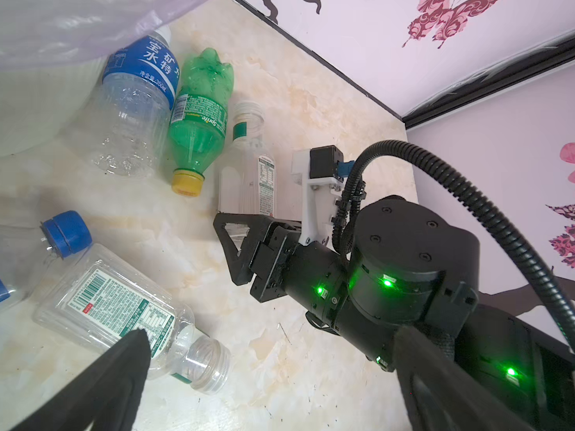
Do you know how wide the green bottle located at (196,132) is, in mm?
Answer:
58
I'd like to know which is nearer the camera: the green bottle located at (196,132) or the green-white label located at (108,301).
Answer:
green-white label
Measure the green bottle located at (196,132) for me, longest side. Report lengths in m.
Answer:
0.175
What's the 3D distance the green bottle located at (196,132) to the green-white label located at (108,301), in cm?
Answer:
16.2
